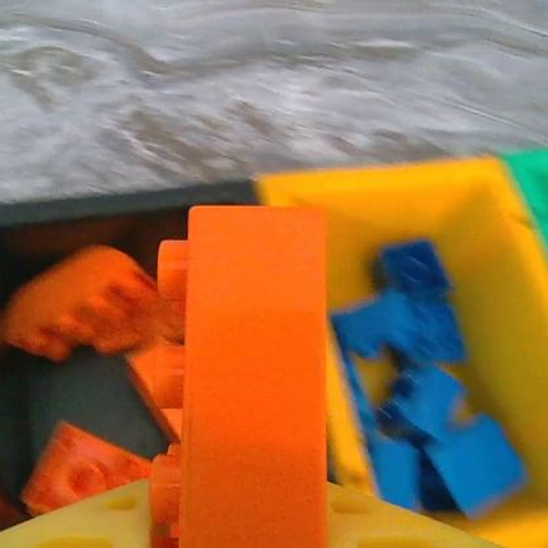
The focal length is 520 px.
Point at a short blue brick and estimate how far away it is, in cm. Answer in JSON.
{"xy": [481, 472], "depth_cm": 22.9}
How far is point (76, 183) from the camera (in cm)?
28.6
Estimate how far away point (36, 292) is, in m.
0.22
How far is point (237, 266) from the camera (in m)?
0.07
